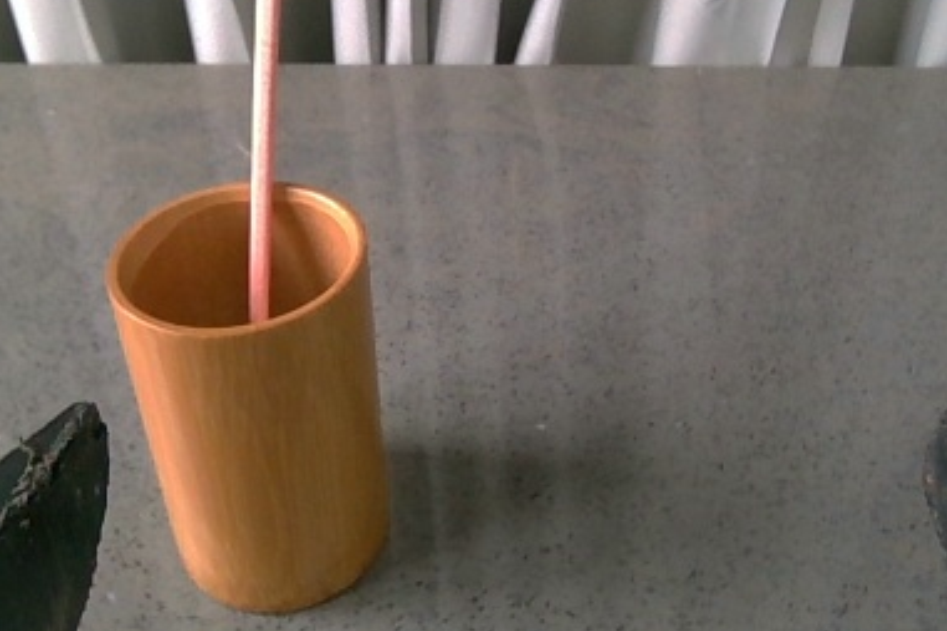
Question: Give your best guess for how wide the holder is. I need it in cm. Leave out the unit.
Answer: 7.4

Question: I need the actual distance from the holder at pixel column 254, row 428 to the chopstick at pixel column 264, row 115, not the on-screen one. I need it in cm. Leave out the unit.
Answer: 10.5

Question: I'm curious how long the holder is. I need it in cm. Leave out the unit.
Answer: 15.0

